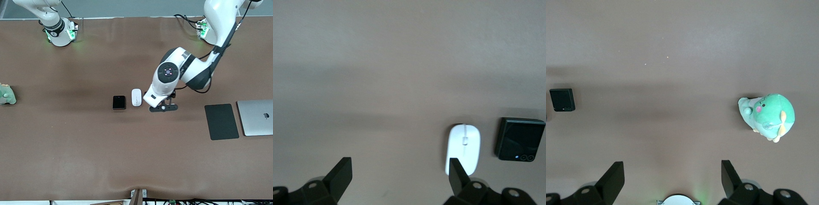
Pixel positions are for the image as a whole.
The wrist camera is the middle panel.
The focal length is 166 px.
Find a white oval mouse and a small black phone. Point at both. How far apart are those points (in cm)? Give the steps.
White oval mouse: pixel (465, 147), depth ≈ 29.7 cm
Small black phone: pixel (520, 139), depth ≈ 30.8 cm
Difference in the image plane ≈ 10.8 cm
Depth difference = 30.8 - 29.7 = 1.1 cm
Distance = √(difference in the image plane² + depth difference²) = √(10.8² + 1.1²) = 10.9 cm
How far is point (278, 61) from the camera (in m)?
0.286
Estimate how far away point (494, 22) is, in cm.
26.5
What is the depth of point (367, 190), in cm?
35.5
